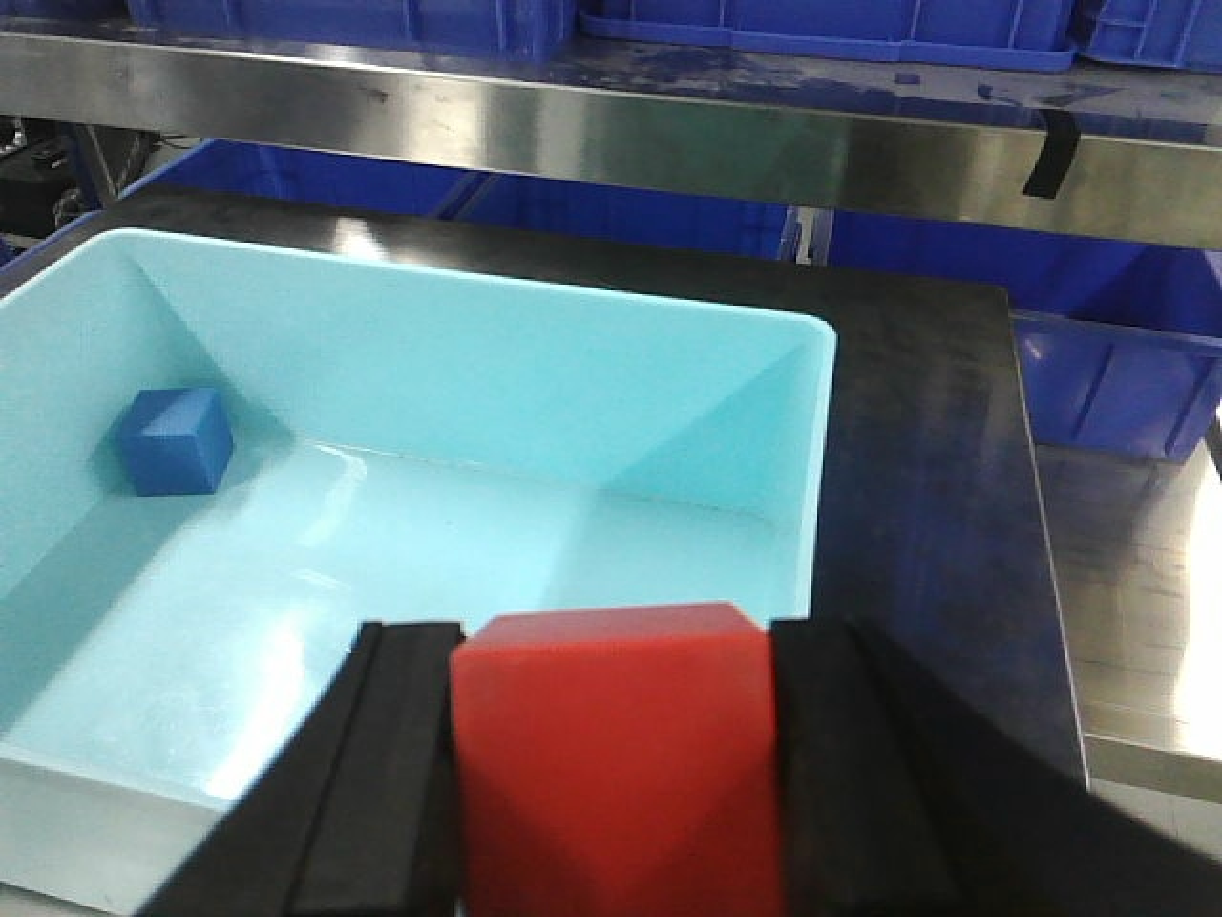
[request] how far the red cube located at x=617, y=726 from the light-blue tub located at x=468, y=447
(in centimetres)
[reply] 35.2 centimeters
[request] Estimate the blue cube located at x=176, y=440's real width, not how big it looks in the image. (in centimetres)
[reply] 4.7 centimeters
[request] At what distance from the camera does the red cube located at x=617, y=726 appear? (in centimetres)
[reply] 9.2 centimeters
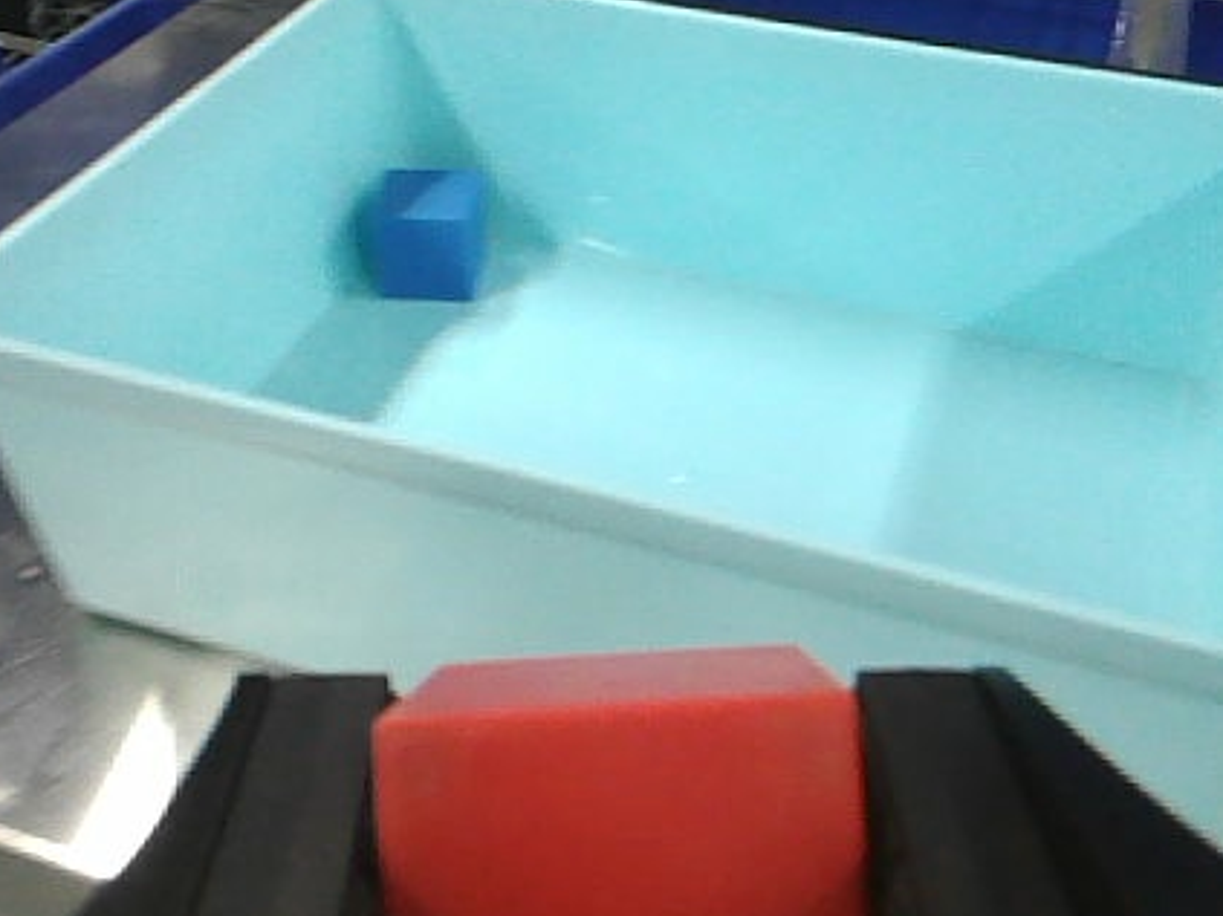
[request] how far the light-blue tub located at x=877, y=353 from the blue cube located at x=426, y=212
(in centimetres)
[reply] 16.2 centimeters
[request] At what distance from the camera does the red cube located at x=625, y=833 appear? (in centimetres)
[reply] 9.7 centimeters
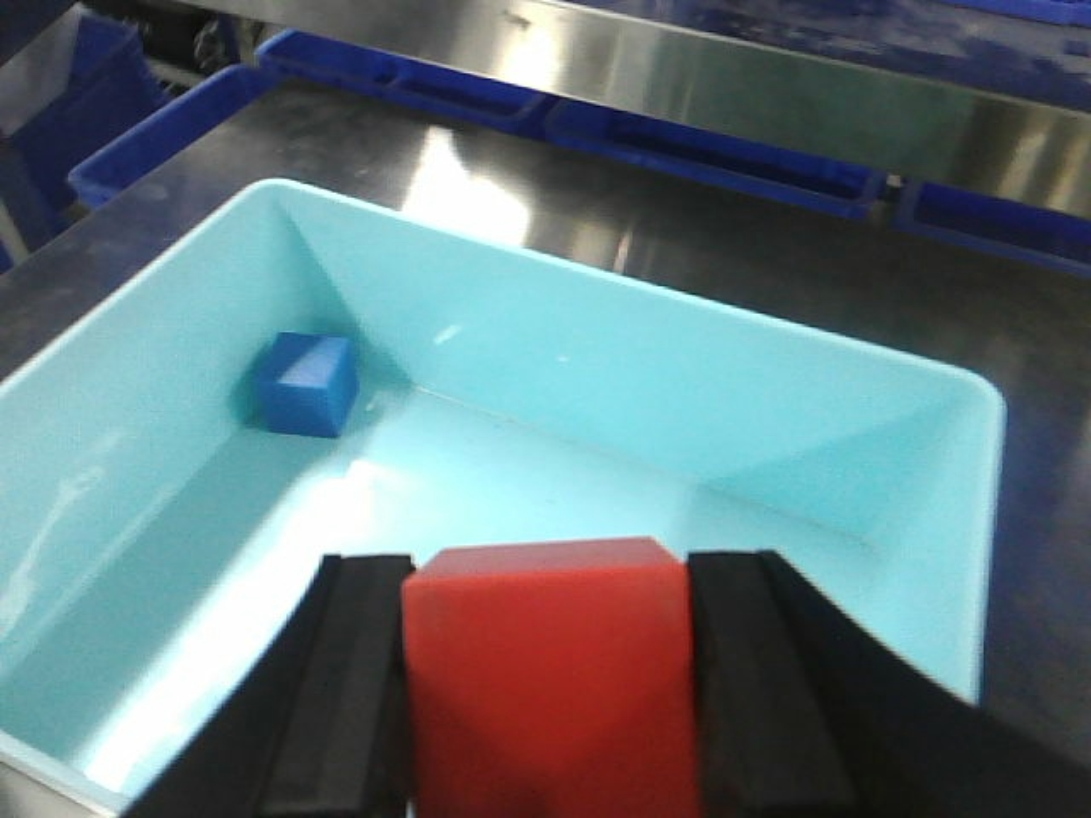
[request] how far the blue bin located at x=173, y=128 from the red cube located at x=551, y=648
(in centimetres)
[reply] 115.0 centimeters
[request] At what distance from the camera does the blue bin located at x=173, y=128 appear? (in centimetres)
[reply] 108.4 centimeters
